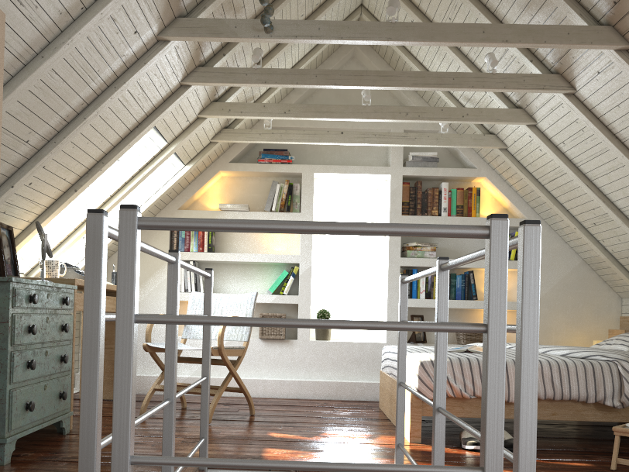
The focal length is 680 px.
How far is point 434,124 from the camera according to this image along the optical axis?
218 inches

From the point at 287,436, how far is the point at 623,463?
5.22ft

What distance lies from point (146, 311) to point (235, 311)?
1.23 m

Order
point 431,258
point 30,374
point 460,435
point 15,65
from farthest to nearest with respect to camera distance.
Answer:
point 431,258 → point 460,435 → point 30,374 → point 15,65

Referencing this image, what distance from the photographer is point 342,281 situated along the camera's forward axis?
573 centimetres

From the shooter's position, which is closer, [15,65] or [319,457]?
[15,65]

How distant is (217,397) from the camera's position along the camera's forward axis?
3.90 meters

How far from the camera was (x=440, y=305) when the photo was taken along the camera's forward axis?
6.62ft

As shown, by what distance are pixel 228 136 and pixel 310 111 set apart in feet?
2.74

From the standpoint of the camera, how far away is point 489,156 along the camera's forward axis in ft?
17.5

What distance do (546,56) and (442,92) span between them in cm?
133

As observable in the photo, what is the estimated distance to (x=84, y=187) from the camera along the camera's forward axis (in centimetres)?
375

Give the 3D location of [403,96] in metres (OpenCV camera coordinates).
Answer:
(0.71, -1.10, 5.58)

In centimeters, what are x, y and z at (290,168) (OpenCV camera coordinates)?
(-19, -53, 546)

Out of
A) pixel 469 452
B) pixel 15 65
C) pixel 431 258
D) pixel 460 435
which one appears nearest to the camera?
pixel 15 65

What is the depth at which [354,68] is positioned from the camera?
5774mm

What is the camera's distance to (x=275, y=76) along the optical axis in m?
3.75

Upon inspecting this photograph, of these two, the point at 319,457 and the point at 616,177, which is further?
the point at 616,177

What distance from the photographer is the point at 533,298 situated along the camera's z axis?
125 cm

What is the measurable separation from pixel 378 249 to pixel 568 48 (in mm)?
2688

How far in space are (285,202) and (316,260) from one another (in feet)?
1.76

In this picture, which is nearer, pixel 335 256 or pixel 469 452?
pixel 469 452

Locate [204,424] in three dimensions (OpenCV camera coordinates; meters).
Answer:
(-0.45, 0.77, 2.71)
